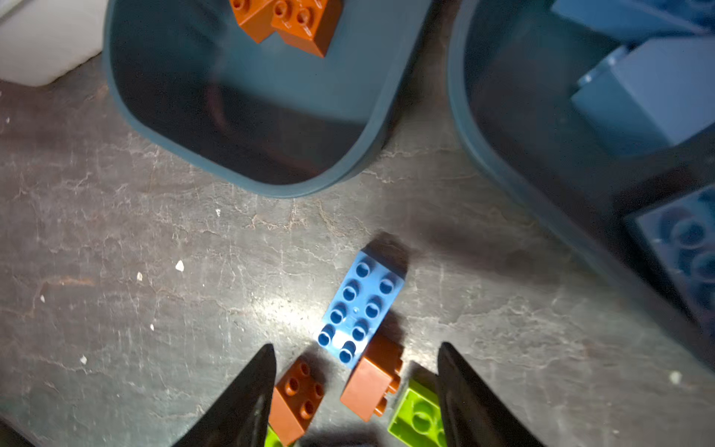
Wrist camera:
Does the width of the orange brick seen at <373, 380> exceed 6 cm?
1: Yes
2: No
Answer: 2
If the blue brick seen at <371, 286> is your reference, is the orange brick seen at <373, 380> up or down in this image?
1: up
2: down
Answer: 2
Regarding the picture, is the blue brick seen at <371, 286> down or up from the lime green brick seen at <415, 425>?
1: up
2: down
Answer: 1
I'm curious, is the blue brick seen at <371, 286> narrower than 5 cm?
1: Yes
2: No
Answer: 1
